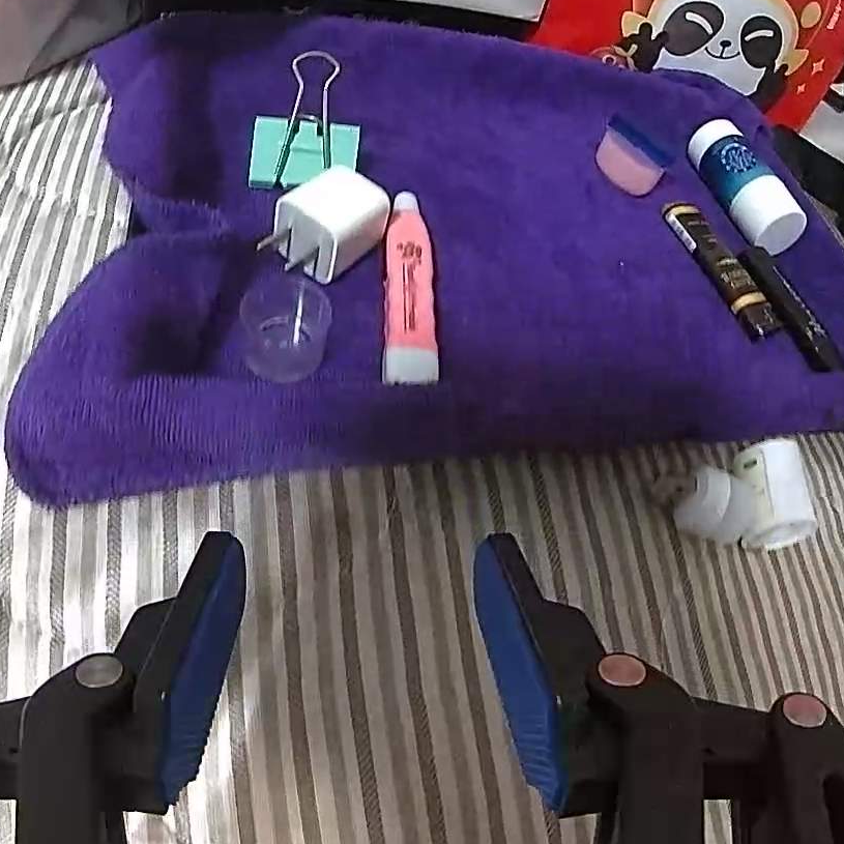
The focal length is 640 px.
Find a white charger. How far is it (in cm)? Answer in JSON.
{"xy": [326, 222], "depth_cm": 19.7}
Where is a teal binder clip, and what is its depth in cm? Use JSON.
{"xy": [292, 152], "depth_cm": 23.3}
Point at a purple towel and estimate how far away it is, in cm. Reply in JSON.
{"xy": [585, 329], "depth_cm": 22.6}
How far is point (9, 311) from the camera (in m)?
0.19
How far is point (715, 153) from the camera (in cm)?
28.9
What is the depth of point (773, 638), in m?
0.17
